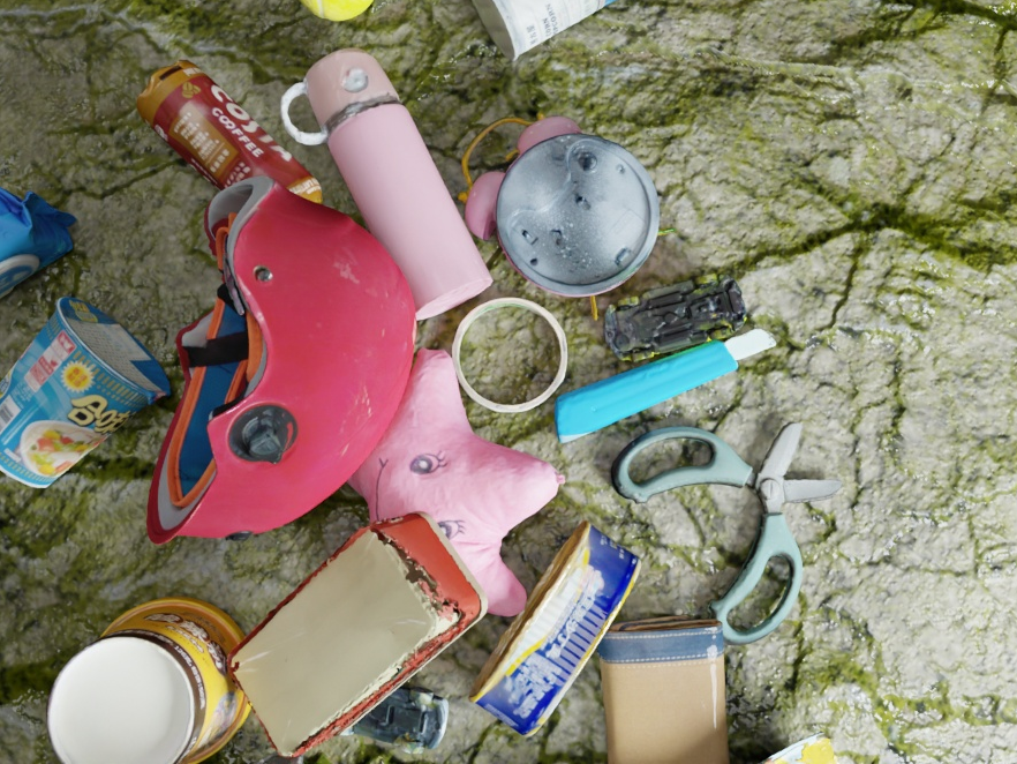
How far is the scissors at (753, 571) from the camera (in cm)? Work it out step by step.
Opposite edges: (646, 432), (783, 620)
Actual size parallel to the image plane ≈ 17.0 cm
Size in the image = √((783 − 646)² + (620 − 432)²) = 233 px
Focal length ≈ 1060 px
Depth = focal length × actual size / size in the image = 1060 × 17.0 / 233 = 77.3 cm
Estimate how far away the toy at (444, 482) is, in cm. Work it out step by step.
Opposite edges: (359, 466), (527, 598)
Actual size parallel to the image plane ≈ 14.9 cm
Size in the image = √((527 − 359)² + (598 − 466)²) = 214 px
Depth = focal length × actual size / size in the image = 1060 × 14.9 / 214 = 73.8 cm
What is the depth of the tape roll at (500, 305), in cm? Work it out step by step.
Opposite edges: (450, 355), (568, 355)
Actual size parallel to the image plane ≈ 8.7 cm
Size in the image = 568 − 450 = 118 px
Depth = focal length × actual size / size in the image = 1060 × 8.7 / 118 = 78.2 cm
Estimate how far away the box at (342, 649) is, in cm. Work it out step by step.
Opposite edges: (253, 711), (451, 547)
Actual size parallel to the image plane ≈ 16.7 cm
Size in the image = √((451 − 253)² + (711 − 547)²) = 257 px
Depth = focal length × actual size / size in the image = 1060 × 16.7 / 257 = 68.9 cm
